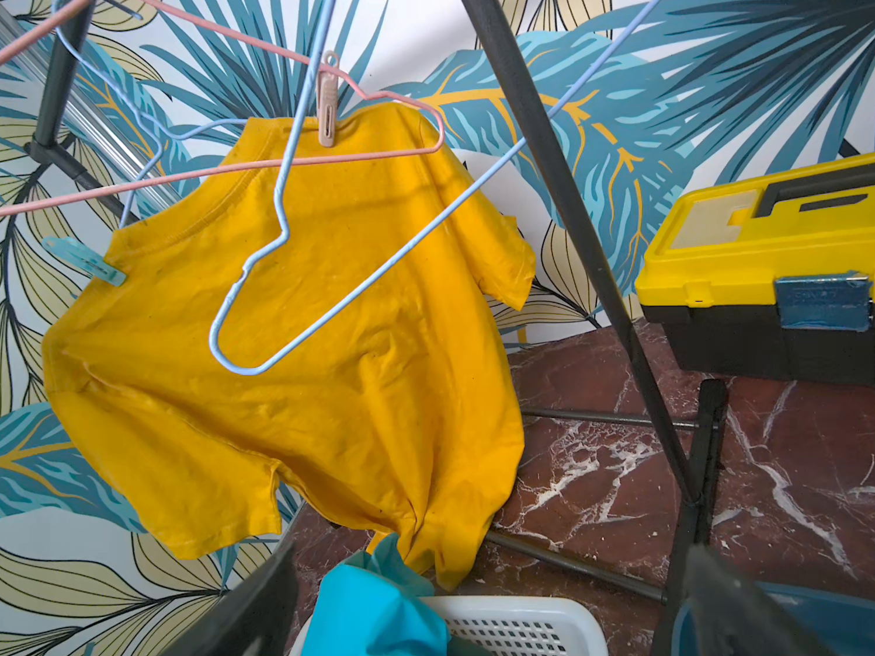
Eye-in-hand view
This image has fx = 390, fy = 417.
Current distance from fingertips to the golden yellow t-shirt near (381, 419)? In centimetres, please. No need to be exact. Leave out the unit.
45
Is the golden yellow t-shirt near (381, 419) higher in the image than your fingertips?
yes
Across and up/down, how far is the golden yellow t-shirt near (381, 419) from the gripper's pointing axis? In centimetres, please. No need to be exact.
15 left, 22 down
